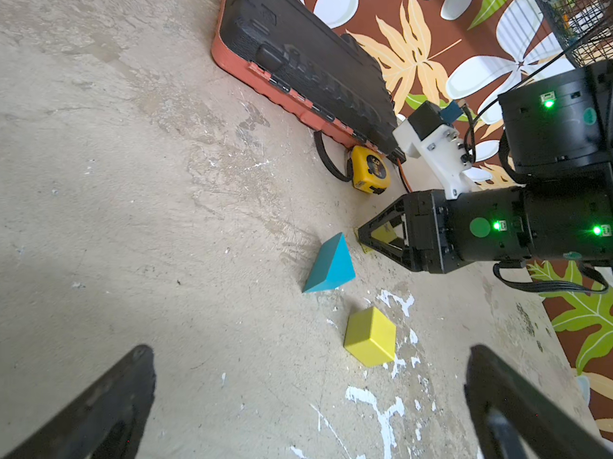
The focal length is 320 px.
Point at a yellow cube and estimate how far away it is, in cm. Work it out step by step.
Pixel: (370, 336)
Endpoints: (344, 336), (396, 338)
Size in pixels = √((396 - 344)² + (338 - 336)²) = 52 px
Actual size ≈ 4.3 cm
Depth = focal length × actual size / size in pixels = 320 × 4.3 / 52 = 26.5 cm
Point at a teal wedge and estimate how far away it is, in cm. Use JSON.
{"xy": [330, 266], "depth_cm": 26.2}
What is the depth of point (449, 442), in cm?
29.7
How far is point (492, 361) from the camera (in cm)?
8.4
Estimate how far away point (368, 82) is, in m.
0.451
